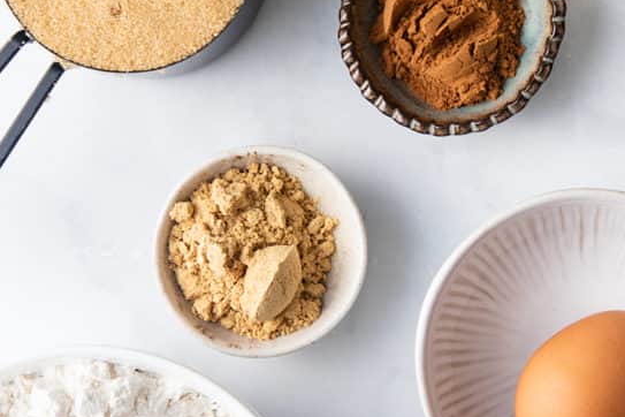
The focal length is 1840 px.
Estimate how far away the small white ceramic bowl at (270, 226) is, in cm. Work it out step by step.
Edge pixels: (155, 253), (368, 253)
Physical size ≈ 6.9 cm
Apparent size = 368 - 155 = 213 px
Depth = focal length · physical size / apparent size = 1840 · 6.9 / 213 = 59.6 cm
